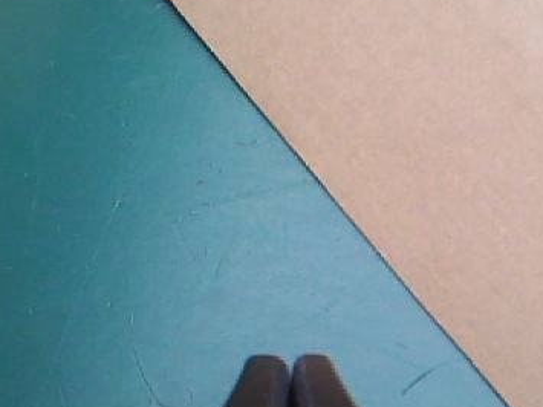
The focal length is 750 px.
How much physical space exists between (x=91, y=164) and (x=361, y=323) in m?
0.102

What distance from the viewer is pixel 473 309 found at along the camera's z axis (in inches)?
9.22

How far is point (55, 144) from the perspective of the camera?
253mm

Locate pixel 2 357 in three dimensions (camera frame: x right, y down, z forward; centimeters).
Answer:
(-8.1, 4.7, 23.0)

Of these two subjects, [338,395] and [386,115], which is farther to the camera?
[386,115]

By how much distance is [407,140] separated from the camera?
0.252m

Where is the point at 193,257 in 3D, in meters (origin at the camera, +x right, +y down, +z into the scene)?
(-0.025, 0.017, 0.240)

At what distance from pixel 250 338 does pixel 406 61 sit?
0.357 ft

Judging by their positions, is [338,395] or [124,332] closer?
[338,395]

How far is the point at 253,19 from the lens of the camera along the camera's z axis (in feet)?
0.876

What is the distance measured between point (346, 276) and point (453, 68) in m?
0.083

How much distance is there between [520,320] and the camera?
0.233m

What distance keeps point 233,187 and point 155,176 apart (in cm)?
2.6

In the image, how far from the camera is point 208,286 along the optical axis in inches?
9.34

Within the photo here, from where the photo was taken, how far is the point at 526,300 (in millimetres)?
235

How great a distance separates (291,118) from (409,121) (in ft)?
0.130

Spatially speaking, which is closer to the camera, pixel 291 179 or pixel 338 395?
pixel 338 395

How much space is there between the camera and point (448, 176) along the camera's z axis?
24.8 centimetres

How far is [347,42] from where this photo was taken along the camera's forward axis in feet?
0.865

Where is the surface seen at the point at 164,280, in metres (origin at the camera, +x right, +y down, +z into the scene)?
(-0.034, 0.024, 0.238)

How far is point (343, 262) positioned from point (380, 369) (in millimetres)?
35
